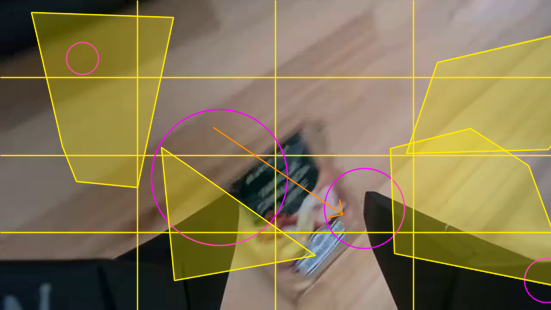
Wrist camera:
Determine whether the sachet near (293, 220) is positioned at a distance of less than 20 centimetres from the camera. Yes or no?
Yes
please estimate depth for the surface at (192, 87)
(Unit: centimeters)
About 10.3 centimetres
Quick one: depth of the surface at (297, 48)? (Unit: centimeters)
About 12.1 centimetres
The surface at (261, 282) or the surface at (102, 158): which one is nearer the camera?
The surface at (102, 158)
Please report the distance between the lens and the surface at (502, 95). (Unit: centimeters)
About 21.6 centimetres
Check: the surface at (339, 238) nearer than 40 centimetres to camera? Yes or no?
Yes
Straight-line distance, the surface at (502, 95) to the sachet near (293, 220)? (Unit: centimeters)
About 20.3 centimetres
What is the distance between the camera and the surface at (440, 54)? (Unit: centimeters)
About 17.0 centimetres
